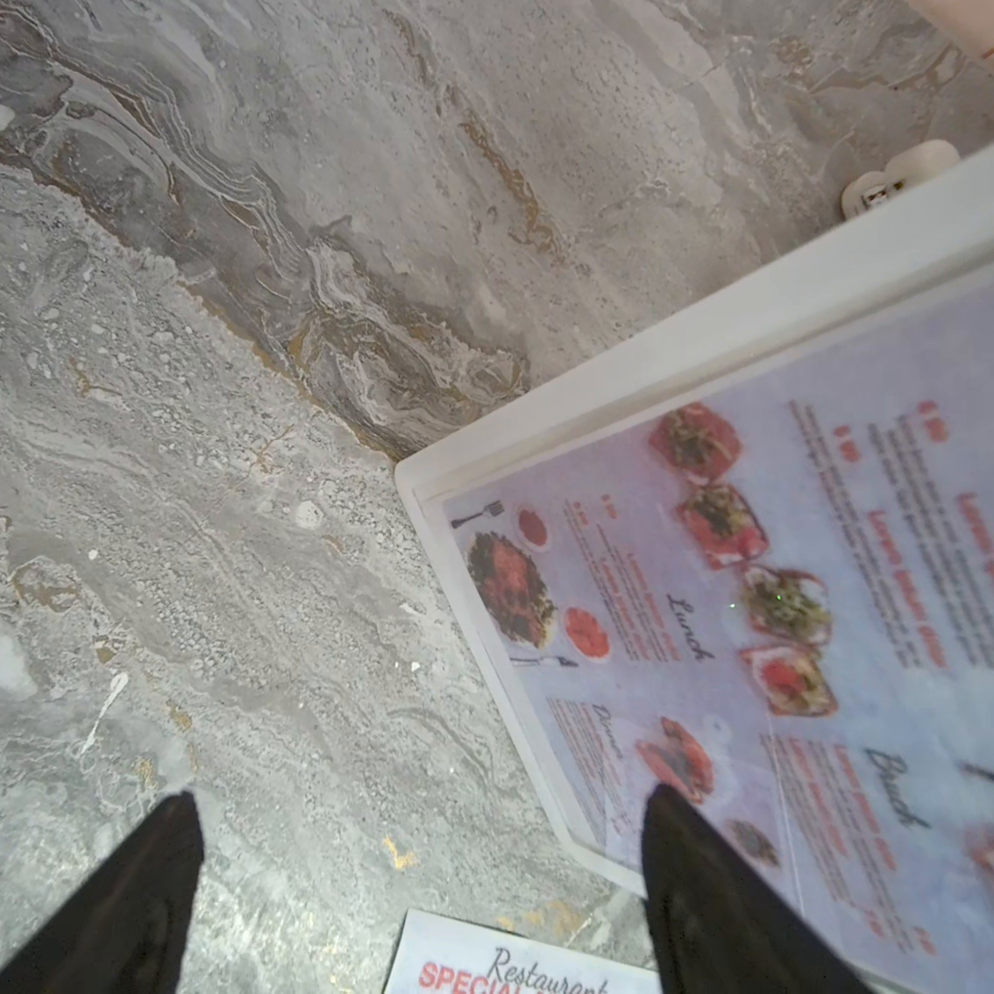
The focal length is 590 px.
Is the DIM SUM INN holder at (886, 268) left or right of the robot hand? That's right.
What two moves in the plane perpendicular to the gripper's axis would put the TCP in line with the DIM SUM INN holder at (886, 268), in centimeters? Shift 7.0 cm right and 7.5 cm up.
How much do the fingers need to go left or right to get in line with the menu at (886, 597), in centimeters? Maybe 8.6 cm right.
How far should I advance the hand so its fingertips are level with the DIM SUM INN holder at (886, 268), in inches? Looks like 1.2 in.
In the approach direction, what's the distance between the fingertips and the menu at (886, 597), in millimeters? The menu at (886, 597) is 25 mm ahead.
